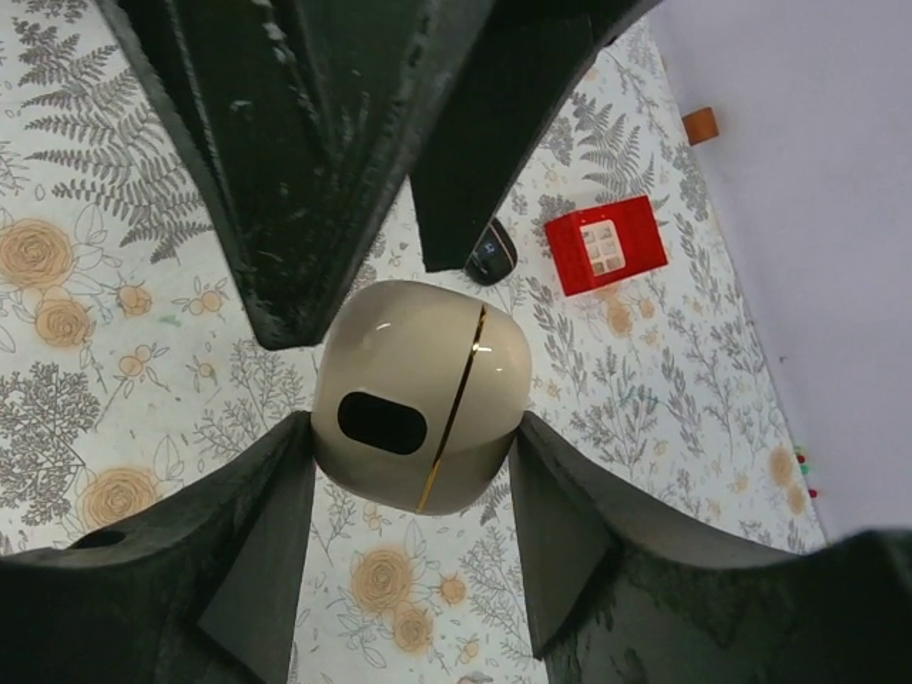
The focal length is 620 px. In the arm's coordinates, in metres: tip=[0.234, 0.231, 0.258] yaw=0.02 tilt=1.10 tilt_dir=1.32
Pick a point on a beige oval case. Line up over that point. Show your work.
Beige oval case: pixel (423, 378)
Going straight down, the gripper lands at: (411, 424)
Gap right in the image ≈ -0.011 m
Gap up in the image ≈ 0.008 m
Image right, in the arm's axes = (cos(yaw), sin(yaw)) = (cos(0.02), sin(0.02)) = (1.000, 0.020)
Image up, in the arm's axes = (-sin(yaw), cos(yaw)) = (-0.020, 1.000)
Move = gap right * image right + gap up * image up = -0.011 * (1.000, 0.020) + 0.008 * (-0.020, 1.000) = (-0.011, 0.008) m
Target = tip + move = (0.234, 0.231) + (-0.011, 0.008) = (0.223, 0.239) m
Distance to move = sqrt((-0.011)^2 + 0.008^2) = 0.014 m
Already lined up (within 0.02 m)? 0.014 < 0.02, so yes
